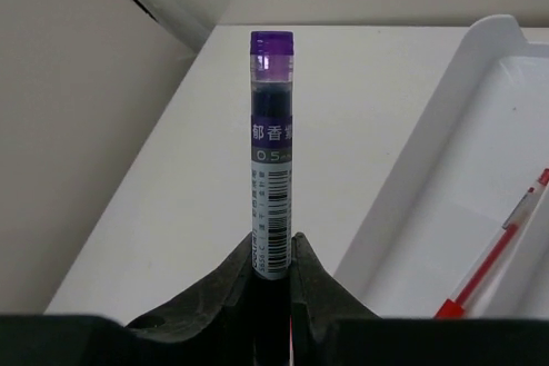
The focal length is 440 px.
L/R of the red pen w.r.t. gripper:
right
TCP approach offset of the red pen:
15 millimetres
